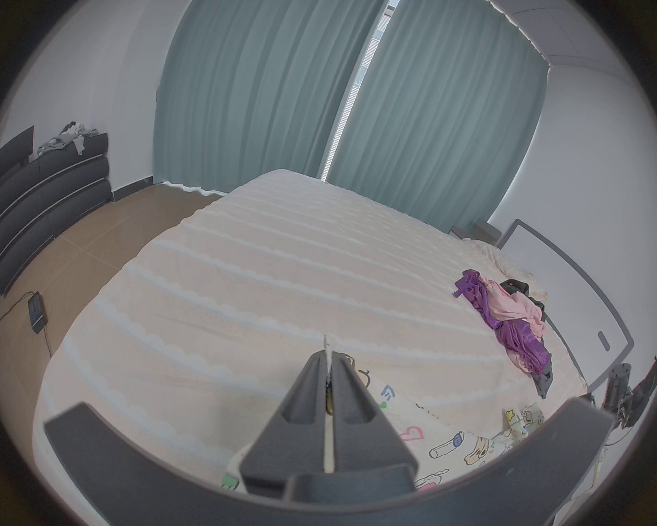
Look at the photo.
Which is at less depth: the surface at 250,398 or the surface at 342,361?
The surface at 342,361, by the look of it.
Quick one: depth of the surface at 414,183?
Close to 135.8 cm.
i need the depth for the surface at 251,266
Close to 28.6 cm.
